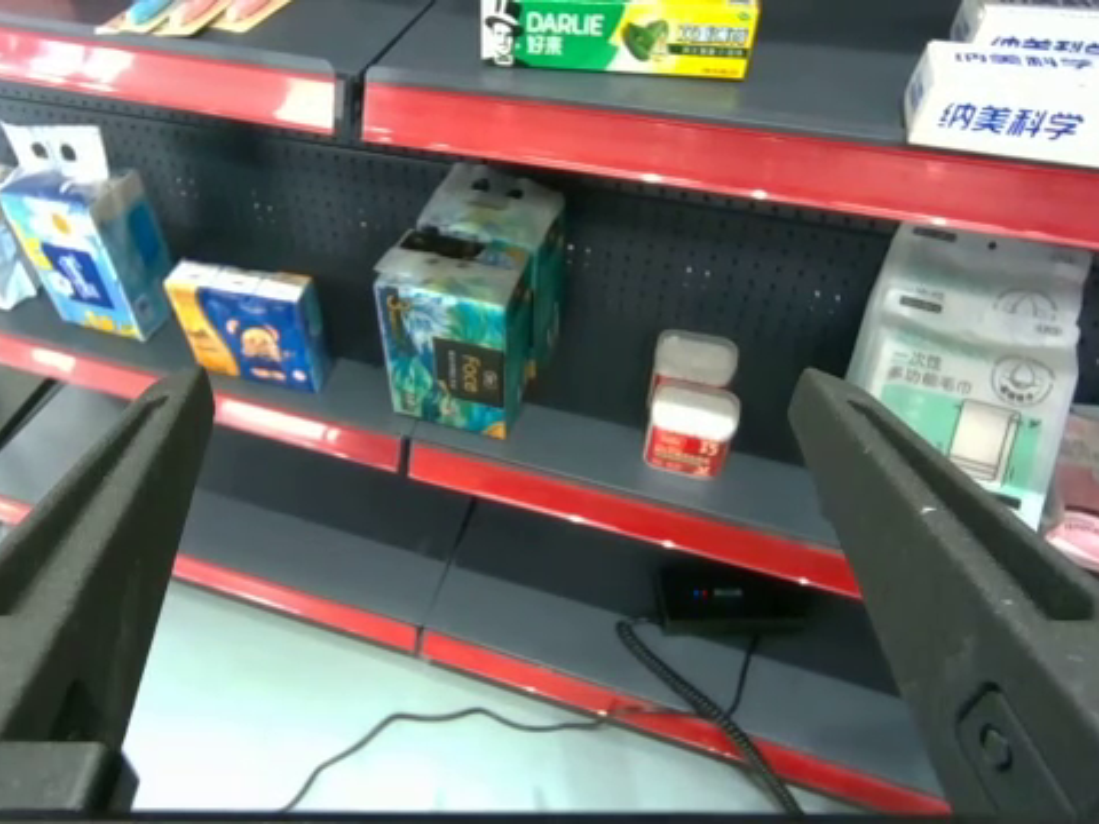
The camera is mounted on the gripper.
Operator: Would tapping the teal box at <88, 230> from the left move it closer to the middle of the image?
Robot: Yes
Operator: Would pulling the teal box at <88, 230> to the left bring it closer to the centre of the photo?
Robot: No
